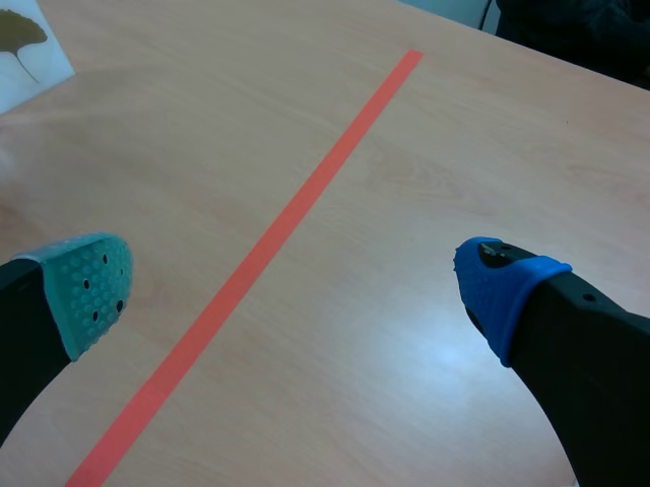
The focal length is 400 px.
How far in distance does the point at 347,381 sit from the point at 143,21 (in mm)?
501

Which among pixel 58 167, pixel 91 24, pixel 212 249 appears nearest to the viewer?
pixel 212 249

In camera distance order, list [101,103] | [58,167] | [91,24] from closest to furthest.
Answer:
[58,167] < [101,103] < [91,24]

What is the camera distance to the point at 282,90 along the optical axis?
45.1 cm

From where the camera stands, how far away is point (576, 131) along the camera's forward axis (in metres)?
0.45

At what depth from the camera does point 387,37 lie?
0.52m

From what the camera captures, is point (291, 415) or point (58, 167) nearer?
point (291, 415)

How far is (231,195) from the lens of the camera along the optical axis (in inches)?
14.79

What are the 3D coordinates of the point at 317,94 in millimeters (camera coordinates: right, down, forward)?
(-16, -167, 451)

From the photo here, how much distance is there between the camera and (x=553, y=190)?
40.7 cm

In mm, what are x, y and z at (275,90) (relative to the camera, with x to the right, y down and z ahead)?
(-63, -172, 450)

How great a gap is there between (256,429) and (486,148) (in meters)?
0.36

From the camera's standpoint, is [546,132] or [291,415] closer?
[291,415]

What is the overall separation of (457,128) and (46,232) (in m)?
0.42

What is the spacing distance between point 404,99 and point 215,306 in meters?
0.31

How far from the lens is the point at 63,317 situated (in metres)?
0.09

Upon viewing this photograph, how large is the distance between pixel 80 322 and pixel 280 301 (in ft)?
0.78

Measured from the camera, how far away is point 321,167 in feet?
1.31

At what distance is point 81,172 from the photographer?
377mm

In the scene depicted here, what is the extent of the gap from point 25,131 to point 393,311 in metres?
0.41

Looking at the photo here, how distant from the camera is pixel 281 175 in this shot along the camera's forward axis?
1.286 ft

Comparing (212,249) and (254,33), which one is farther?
(254,33)

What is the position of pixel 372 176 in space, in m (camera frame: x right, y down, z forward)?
(0.041, -0.066, 0.399)
